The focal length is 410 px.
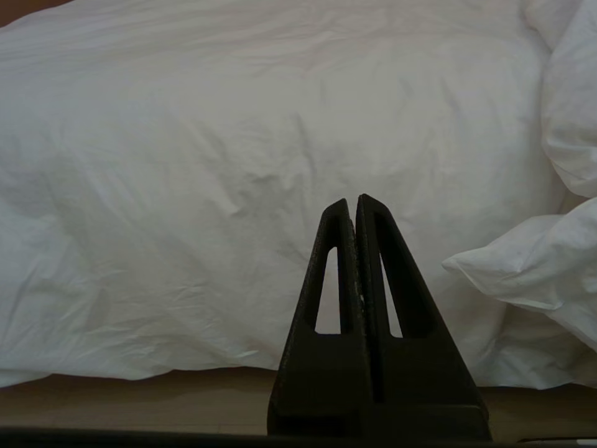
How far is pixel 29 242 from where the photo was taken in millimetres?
522

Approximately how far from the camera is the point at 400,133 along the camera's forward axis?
0.47 m

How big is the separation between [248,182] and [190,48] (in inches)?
10.78

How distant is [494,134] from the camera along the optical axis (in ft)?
1.48

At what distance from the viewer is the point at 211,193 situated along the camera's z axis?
18.58 inches

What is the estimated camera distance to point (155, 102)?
0.49 metres

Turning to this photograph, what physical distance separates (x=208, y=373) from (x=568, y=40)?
0.66 metres

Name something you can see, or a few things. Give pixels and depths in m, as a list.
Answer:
- floor (106,405): 0.643 m

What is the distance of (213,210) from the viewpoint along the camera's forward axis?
474 mm

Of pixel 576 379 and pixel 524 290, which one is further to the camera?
pixel 576 379

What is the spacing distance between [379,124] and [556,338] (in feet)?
1.12

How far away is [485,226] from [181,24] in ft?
2.03

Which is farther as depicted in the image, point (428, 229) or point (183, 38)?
point (183, 38)

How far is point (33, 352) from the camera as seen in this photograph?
0.57 m

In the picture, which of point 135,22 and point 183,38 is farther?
point 135,22

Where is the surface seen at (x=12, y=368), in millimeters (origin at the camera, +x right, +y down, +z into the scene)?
(-396, 200, 574)

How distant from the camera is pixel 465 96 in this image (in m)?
0.47

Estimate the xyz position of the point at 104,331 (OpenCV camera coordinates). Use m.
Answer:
(-0.260, 0.145, 0.555)
